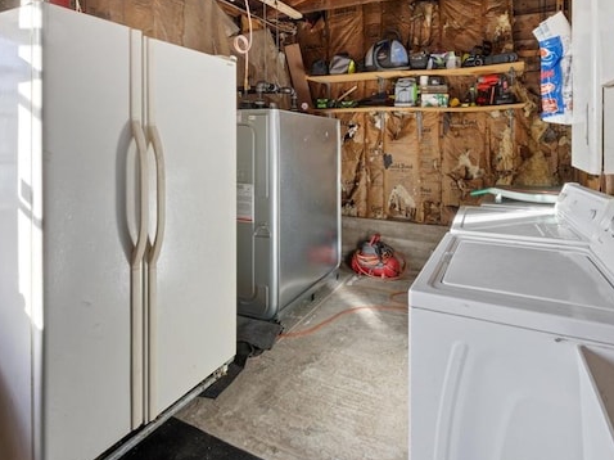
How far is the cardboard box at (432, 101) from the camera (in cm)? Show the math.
Endpoints: (419, 100), (448, 100)
Physical size ≈ 28.1 cm
Size in pixels = 448 − 419 = 29 px
Focal length ≈ 370 px
Distance from the camera = focal length × physical size / size in pixels = 370 × 28.1 / 29 = 358.5 cm
